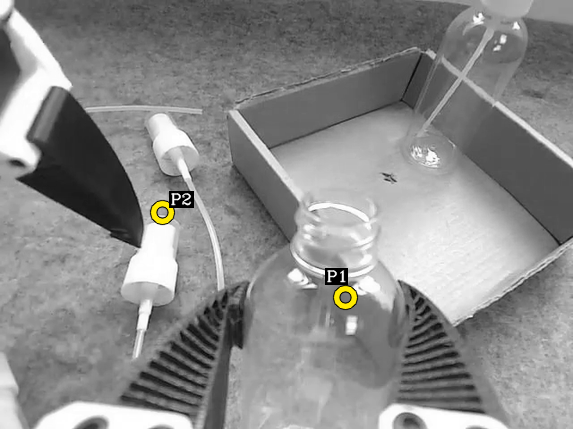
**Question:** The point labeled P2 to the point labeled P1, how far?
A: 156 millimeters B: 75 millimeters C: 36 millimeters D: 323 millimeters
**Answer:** A

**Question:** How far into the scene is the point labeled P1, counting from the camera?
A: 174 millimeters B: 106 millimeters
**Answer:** B

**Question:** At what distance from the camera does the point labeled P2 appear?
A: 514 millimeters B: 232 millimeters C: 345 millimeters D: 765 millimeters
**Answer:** B

